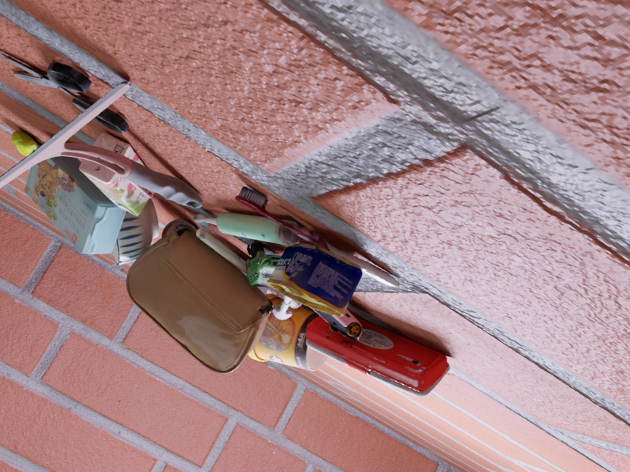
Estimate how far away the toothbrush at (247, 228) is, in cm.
77.0
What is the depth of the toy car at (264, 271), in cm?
85.0
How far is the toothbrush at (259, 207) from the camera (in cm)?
66.7
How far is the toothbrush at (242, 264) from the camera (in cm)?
90.5
